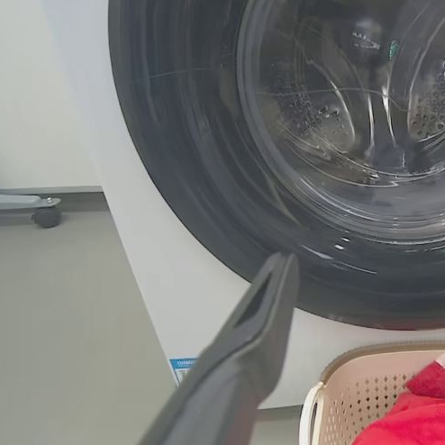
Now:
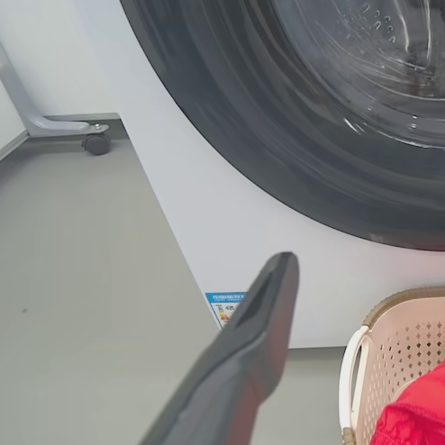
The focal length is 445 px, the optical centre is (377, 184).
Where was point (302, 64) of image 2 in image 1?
[269, 157]
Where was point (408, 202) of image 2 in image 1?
[357, 269]
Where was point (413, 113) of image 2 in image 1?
[359, 194]
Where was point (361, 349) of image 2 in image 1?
[317, 404]
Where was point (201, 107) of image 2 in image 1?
[185, 194]
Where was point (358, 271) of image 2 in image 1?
[313, 333]
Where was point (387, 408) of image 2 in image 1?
out of view
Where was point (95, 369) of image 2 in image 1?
out of view
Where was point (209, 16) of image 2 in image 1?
[197, 123]
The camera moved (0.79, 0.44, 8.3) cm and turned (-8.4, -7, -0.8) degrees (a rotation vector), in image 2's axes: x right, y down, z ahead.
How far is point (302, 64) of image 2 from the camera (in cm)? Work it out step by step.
Same point in image 1: (269, 157)
Lens distortion: small
Without the rotation = (269, 157) rotated by (8.4, 7, 0.8) degrees = (325, 91)
Disparity in y = 91 - 64 = 27 px
Pixels from centre = 91 - 184 = -93 px
Depth = (focal length * move down - pixels from centre * move ahead) / disparity = (445 * 0.44 - (-93) * 8.3) / 27 = (195.8 - (-771.9)) / 27 = 967.7 / 27 = 35.8 cm
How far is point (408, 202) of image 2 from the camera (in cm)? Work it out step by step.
Same point in image 1: (357, 269)
Lens distortion: small
Without the rotation = (357, 269) rotated by (8.4, 7, 0.8) degrees = (411, 203)
Disparity in x = 411 - 408 = 3 px, too small to triangulate
Depth ≈ 37.4 cm
